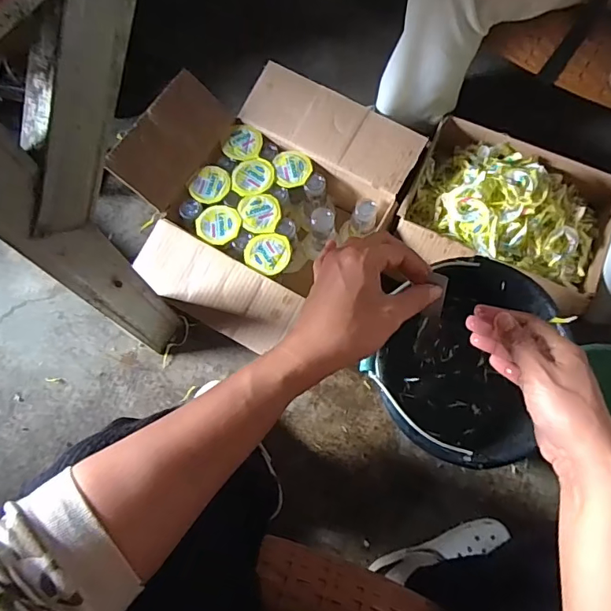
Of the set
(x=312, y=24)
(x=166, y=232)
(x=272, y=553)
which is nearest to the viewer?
(x=272, y=553)

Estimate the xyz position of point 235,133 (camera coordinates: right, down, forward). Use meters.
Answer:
(-0.125, -0.309, 0.846)

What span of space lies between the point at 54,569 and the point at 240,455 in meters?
0.119

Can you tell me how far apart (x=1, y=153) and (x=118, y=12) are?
157mm

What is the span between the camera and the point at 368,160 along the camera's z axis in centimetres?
81.8

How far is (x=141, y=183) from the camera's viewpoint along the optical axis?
0.785 meters

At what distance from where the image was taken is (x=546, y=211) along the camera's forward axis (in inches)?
30.63

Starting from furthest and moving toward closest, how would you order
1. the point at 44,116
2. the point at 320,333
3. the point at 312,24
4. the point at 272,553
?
1. the point at 312,24
2. the point at 272,553
3. the point at 44,116
4. the point at 320,333

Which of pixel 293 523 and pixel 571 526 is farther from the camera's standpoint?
pixel 293 523

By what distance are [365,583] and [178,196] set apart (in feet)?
2.118

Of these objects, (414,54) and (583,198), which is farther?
(583,198)

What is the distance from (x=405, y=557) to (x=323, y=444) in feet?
0.693

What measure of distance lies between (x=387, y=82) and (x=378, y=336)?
62.2 centimetres

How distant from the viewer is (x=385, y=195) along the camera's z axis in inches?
31.95

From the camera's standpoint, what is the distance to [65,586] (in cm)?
25.3

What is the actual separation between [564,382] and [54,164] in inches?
18.12

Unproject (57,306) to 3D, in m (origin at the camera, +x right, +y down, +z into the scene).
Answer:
(-0.472, 0.002, 0.898)

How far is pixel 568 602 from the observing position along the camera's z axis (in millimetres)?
322

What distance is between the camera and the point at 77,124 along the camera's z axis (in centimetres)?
43.0

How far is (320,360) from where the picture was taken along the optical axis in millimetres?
306

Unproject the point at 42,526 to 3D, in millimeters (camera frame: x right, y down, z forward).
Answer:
(-146, 123, 262)

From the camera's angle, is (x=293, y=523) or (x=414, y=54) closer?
(x=414, y=54)

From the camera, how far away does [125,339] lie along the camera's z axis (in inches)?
34.00
